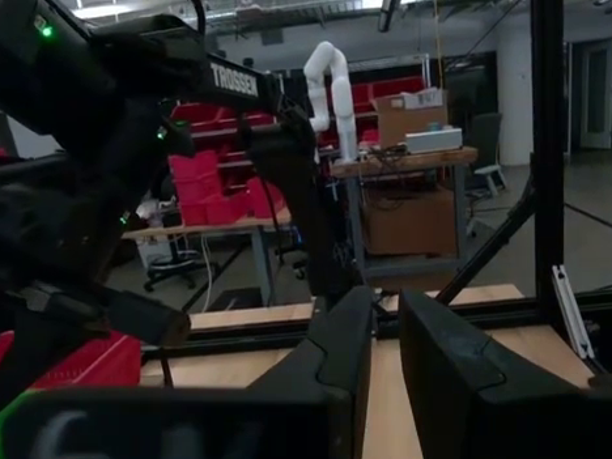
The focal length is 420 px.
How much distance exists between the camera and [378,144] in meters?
2.894

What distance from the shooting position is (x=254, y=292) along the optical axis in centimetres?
322.7

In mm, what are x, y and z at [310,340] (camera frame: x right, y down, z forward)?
(1, 20, 75)

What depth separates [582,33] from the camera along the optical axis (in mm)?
5144

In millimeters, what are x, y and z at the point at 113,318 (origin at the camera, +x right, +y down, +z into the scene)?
(-109, 51, 252)

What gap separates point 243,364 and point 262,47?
5.152m

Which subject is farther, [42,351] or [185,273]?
[185,273]

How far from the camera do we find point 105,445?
0.036m

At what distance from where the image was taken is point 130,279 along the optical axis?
4.176m

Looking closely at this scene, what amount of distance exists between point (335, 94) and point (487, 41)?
3633mm

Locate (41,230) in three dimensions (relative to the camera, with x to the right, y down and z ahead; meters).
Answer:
(-0.130, 0.001, 0.224)

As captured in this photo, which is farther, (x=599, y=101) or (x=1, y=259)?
(x=599, y=101)

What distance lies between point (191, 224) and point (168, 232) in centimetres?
15.9

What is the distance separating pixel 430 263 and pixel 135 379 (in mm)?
2350

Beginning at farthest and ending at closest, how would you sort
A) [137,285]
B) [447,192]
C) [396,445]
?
[137,285] > [447,192] > [396,445]

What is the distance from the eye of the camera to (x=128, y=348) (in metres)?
0.420

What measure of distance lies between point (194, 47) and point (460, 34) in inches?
217.28

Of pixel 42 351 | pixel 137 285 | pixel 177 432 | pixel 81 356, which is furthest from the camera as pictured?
pixel 137 285

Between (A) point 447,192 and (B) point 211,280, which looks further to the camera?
(B) point 211,280

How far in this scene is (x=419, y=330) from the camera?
8.2 centimetres

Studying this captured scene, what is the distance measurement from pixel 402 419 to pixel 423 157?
2.004 meters

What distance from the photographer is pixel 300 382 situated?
0.197 feet

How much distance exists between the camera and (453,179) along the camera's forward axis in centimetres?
251.1
